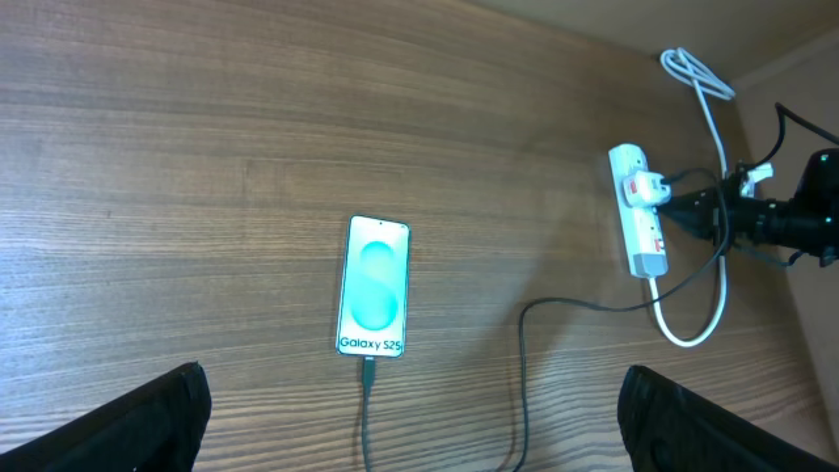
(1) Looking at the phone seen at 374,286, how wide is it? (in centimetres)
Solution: 6.8 centimetres
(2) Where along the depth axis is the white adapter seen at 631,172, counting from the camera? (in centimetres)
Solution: 63.8 centimetres
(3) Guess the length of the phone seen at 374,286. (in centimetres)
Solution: 14.3 centimetres
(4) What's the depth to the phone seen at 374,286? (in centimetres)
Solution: 44.4 centimetres
